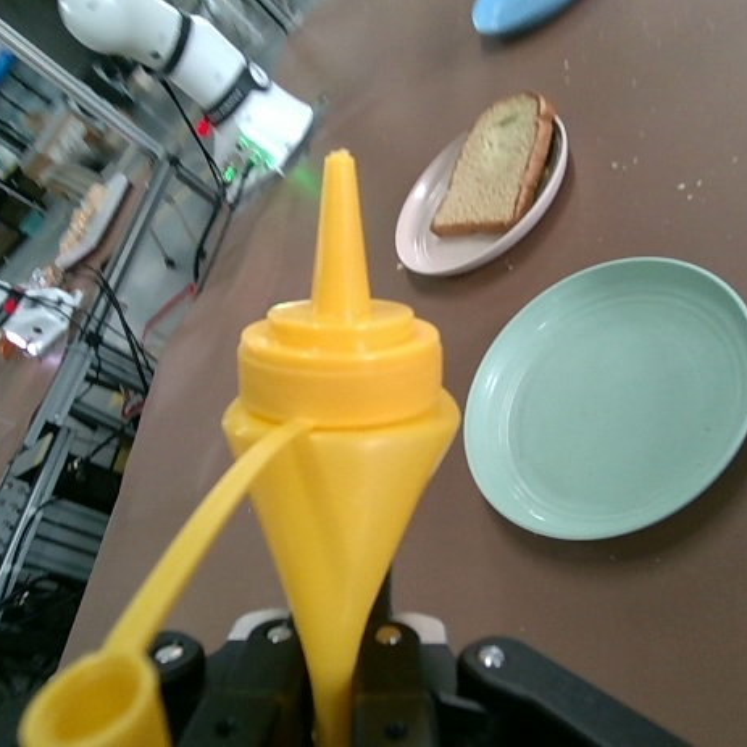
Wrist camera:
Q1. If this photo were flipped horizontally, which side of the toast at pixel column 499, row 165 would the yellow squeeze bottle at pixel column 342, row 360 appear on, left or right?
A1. Right.

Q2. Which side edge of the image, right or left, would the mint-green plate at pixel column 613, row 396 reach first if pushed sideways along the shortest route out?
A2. Right.

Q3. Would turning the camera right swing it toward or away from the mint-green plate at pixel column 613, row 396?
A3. Toward.

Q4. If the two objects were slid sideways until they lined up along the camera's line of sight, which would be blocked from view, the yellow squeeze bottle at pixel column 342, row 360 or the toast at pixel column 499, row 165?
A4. The toast.

